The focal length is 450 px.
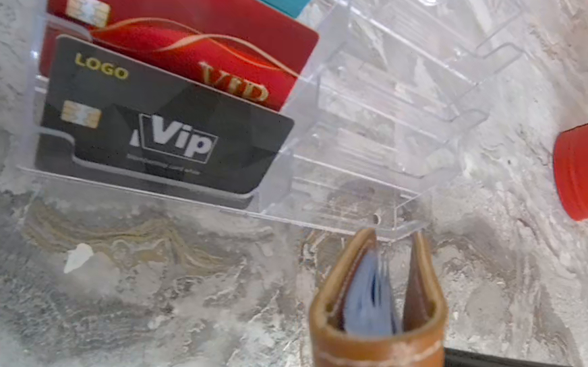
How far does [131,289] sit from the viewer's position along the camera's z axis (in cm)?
20.4

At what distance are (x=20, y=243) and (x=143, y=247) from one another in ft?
0.14

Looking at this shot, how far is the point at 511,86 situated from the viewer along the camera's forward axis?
414 mm

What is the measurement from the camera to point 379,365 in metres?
0.06

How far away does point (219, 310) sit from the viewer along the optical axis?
0.723ft

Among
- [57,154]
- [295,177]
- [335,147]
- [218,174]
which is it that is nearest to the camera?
[57,154]

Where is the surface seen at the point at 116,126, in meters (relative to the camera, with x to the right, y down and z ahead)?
(-0.063, -0.017, 0.192)

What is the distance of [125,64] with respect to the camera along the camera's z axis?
6.95 inches

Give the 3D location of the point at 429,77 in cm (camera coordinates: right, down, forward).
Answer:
(10.2, -7.2, 34.6)

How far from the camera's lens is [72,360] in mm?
186

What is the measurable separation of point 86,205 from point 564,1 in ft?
1.77

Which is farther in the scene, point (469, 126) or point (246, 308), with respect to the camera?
point (469, 126)

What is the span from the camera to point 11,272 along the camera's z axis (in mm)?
185

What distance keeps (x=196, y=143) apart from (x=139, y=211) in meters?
0.04

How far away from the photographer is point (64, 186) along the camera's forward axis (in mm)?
203

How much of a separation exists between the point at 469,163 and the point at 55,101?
0.28 meters

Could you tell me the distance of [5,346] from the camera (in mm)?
177

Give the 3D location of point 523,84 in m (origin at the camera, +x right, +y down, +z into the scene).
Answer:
(0.222, -0.089, 0.429)

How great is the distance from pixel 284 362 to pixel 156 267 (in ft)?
0.25

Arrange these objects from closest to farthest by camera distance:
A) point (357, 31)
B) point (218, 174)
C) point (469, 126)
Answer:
1. point (218, 174)
2. point (357, 31)
3. point (469, 126)

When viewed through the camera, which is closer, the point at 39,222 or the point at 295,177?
the point at 39,222

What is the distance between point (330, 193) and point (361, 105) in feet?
0.21
